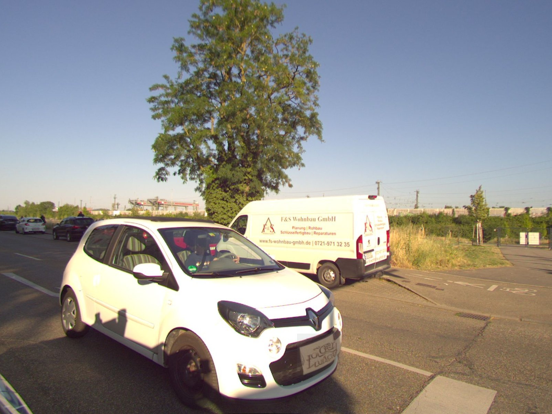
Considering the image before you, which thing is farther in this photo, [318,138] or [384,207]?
[318,138]

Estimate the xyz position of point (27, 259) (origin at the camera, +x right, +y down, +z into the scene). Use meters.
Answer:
(-8.57, 1.78, 11.60)

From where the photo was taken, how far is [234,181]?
19.4m

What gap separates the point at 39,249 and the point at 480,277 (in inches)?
737

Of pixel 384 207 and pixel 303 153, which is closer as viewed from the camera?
pixel 384 207

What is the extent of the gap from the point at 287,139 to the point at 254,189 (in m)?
3.86

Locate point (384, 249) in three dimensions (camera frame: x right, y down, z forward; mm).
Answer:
(3130, 1186, 10041)

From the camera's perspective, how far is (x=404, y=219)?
555 inches

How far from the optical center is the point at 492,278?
36.2 ft

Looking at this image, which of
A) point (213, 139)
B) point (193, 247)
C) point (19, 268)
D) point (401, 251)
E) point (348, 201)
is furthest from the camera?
point (213, 139)

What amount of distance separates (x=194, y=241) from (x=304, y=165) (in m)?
18.4

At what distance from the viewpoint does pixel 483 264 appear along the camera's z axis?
14.9 meters

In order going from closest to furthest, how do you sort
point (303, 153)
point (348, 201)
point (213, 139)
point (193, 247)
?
point (193, 247)
point (348, 201)
point (213, 139)
point (303, 153)

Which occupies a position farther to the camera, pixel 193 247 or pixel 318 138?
pixel 318 138

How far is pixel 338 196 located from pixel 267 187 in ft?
45.6

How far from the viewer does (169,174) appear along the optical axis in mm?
22447

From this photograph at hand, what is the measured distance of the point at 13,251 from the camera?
15.1 metres

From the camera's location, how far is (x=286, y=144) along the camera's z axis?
77.5 feet

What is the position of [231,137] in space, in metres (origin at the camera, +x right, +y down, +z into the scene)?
(-2.90, -4.38, 22.14)

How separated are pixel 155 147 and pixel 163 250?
16.0 metres

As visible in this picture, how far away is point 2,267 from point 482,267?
16636 millimetres

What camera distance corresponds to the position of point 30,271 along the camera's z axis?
9.26m

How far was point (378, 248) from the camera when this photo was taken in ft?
31.7
